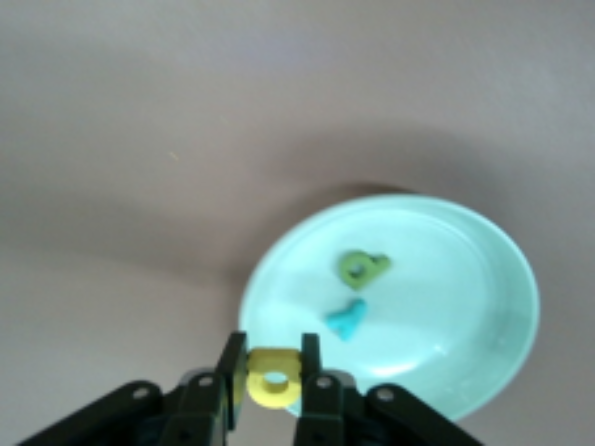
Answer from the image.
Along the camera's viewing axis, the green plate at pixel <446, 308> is 25.9 cm out.
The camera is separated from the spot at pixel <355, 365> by 28.1 cm.
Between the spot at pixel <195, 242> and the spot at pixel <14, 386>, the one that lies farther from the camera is the spot at pixel <14, 386>.
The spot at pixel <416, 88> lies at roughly 20.9 cm from the camera.
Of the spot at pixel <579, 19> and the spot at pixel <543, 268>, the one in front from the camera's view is the spot at pixel <579, 19>.
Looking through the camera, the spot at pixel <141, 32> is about 19.9 cm away.
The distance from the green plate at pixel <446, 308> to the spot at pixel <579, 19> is 18.9 cm.
